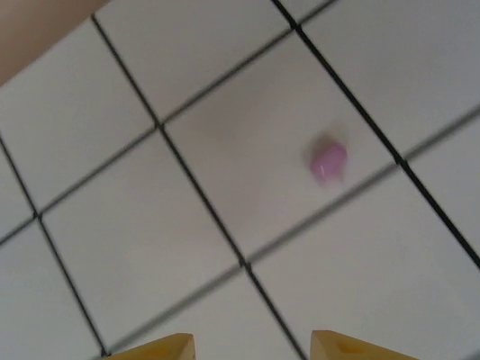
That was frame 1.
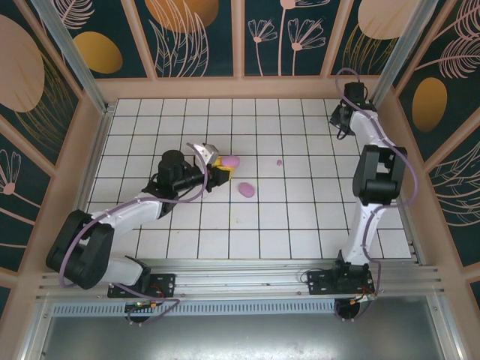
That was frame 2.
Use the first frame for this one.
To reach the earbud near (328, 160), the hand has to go right.
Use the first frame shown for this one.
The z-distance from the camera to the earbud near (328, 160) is 7 inches.
